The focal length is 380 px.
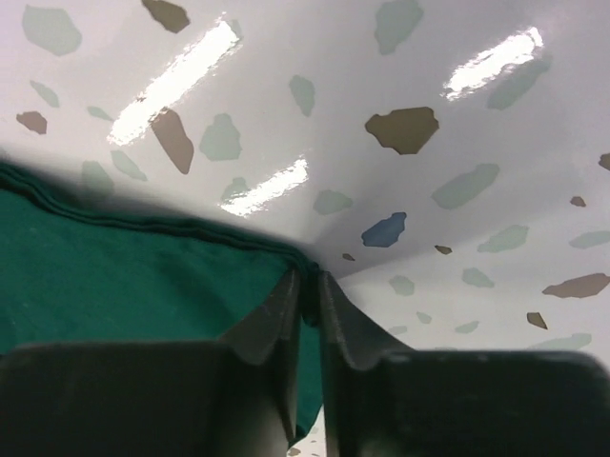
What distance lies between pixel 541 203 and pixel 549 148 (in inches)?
0.75

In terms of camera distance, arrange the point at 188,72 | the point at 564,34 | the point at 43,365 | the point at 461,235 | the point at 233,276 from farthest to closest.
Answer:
the point at 233,276
the point at 461,235
the point at 188,72
the point at 564,34
the point at 43,365

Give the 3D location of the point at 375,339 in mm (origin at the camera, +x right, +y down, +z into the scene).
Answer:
(14, 23, 81)

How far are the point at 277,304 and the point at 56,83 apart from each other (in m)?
0.10

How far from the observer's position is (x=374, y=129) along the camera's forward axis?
11.0 cm

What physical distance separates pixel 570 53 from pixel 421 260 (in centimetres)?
7.6

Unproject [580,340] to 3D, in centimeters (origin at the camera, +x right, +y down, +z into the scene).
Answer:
(11.0, 4.4, 15.2)

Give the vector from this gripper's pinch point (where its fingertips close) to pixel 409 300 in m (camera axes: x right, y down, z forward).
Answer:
(0.041, 0.009, 0.005)

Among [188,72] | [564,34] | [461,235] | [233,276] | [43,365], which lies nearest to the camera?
[43,365]

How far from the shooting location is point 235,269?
156 mm

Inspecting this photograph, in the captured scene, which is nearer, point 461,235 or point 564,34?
point 564,34

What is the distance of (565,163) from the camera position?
0.11m

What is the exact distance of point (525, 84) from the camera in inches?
3.74

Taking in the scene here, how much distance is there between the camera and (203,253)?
15.5cm

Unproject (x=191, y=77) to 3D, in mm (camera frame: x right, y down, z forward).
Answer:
(-35, -46, 109)

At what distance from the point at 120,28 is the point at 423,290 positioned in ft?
0.44

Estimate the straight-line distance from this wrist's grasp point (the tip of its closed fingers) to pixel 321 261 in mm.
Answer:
9

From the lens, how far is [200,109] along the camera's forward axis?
11.5 cm

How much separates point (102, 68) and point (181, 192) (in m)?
0.05

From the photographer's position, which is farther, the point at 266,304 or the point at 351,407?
the point at 266,304

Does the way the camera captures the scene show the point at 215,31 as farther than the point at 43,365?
Yes

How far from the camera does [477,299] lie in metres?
0.15

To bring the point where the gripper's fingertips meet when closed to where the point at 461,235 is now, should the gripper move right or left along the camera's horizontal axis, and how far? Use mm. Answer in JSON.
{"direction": "right", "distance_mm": 53}

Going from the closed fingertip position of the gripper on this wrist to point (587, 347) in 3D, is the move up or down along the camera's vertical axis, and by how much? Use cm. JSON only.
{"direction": "down", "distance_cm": 2.9}

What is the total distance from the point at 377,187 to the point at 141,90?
8.0cm

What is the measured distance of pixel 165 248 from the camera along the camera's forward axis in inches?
6.13

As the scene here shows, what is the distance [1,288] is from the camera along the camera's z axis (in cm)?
18.9
